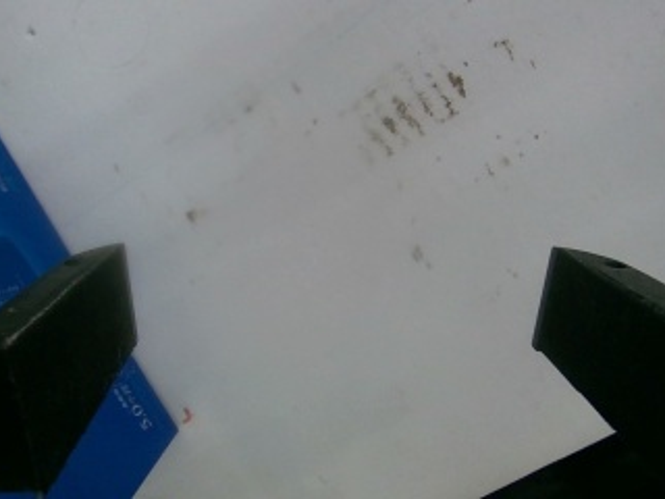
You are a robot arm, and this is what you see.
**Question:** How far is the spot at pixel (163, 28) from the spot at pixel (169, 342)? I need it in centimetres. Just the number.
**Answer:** 20.0

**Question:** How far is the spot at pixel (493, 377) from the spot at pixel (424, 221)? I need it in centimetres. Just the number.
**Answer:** 10.9

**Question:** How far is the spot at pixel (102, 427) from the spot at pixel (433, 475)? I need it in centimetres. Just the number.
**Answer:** 20.9

